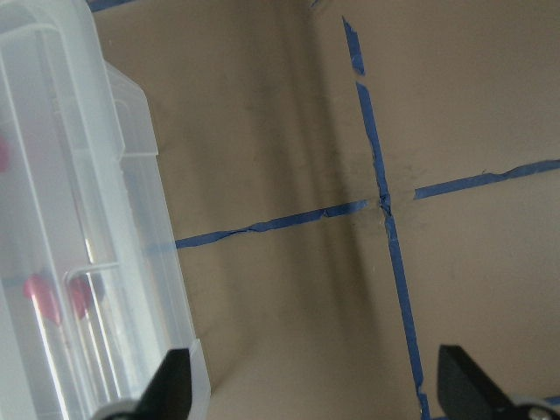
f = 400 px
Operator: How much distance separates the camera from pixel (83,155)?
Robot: 23.1cm
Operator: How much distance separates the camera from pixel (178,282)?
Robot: 40.5cm
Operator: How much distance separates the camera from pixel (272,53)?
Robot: 37.7cm
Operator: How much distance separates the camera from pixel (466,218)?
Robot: 38.7cm
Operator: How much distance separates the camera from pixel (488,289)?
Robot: 39.5cm
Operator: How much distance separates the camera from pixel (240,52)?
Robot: 37.8cm
